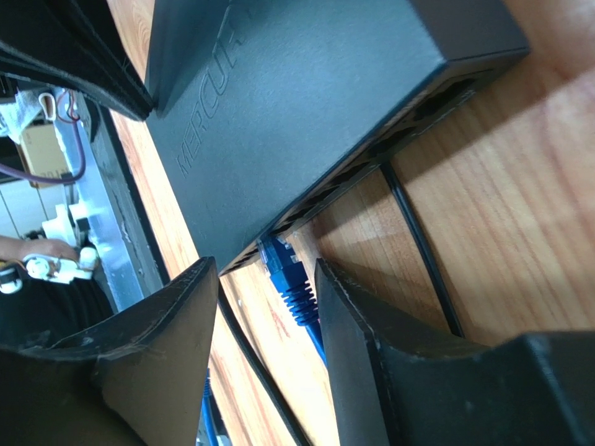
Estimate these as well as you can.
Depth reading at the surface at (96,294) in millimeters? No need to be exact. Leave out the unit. 883
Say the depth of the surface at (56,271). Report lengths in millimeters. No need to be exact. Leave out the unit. 815
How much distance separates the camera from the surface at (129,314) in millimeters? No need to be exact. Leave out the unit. 90
